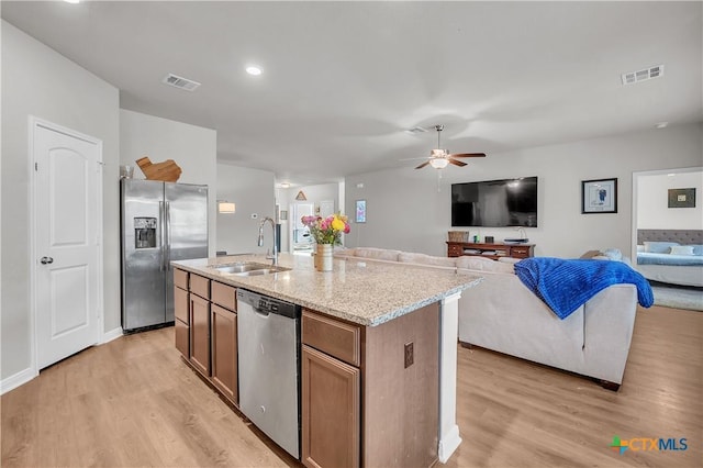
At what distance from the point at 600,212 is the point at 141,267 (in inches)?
267

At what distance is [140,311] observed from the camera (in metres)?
3.56

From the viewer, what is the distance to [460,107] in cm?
386

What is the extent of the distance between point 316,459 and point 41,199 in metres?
3.04

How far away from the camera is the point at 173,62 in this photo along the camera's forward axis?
2844 millimetres

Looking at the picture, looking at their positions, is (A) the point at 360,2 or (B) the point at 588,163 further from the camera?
(B) the point at 588,163

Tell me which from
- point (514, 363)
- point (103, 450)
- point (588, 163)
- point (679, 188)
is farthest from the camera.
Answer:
point (679, 188)

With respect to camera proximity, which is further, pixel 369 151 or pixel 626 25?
pixel 369 151

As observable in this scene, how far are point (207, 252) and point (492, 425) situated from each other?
3.67m

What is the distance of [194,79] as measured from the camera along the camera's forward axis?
10.4 feet

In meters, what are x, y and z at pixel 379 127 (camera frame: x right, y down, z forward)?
(0.42, -1.60, 4.70)

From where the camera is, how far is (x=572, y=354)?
2537 mm

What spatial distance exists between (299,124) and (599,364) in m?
4.32

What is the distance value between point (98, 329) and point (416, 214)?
20.3ft

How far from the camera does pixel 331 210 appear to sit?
10883mm

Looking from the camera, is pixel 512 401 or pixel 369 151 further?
pixel 369 151

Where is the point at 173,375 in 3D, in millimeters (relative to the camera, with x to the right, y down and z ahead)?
(-1481, 1171, 2582)

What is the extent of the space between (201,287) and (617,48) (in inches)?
153

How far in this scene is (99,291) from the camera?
3.22 m

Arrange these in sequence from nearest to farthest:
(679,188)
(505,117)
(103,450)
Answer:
(103,450), (505,117), (679,188)

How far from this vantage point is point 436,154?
4.46 meters

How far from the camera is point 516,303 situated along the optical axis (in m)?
2.75

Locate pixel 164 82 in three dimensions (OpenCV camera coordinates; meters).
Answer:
(-1.95, -1.57, 3.23)
